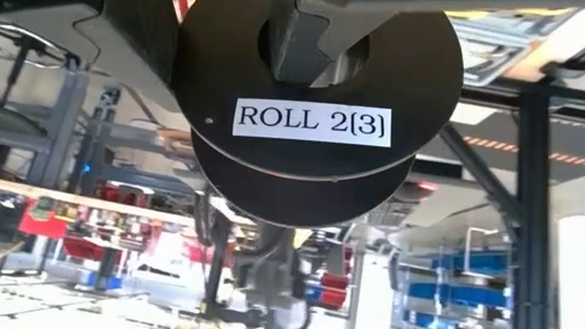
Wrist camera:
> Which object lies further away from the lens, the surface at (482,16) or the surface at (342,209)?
surface at (482,16)
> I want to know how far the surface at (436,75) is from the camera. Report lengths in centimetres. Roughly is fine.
10
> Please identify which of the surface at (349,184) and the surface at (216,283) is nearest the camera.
surface at (349,184)
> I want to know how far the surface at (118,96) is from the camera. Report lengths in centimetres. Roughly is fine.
309
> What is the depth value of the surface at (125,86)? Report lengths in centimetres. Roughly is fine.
297
